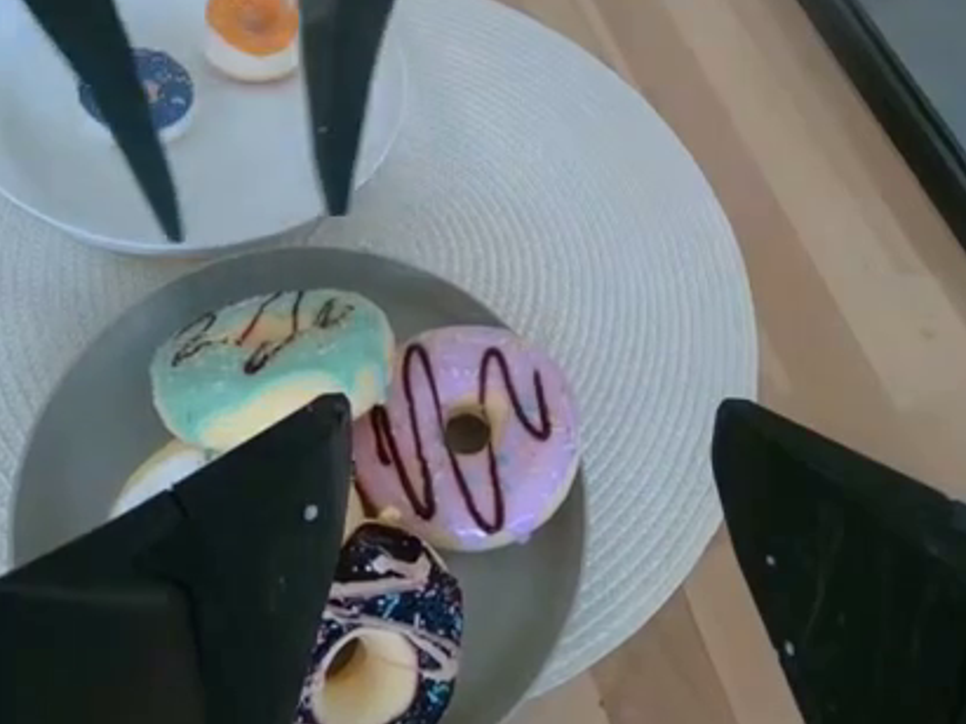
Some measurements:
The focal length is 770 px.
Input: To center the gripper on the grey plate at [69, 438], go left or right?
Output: Going by the photo, left.
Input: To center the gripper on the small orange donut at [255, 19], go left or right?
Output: Going by the photo, left.
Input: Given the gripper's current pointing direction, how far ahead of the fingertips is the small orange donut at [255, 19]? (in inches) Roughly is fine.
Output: Estimated 11 in.
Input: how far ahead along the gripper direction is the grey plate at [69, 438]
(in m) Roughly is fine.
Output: Roughly 0.13 m.
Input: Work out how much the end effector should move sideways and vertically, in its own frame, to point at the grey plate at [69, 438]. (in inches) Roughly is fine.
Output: It's 6 in left and 3 in down.
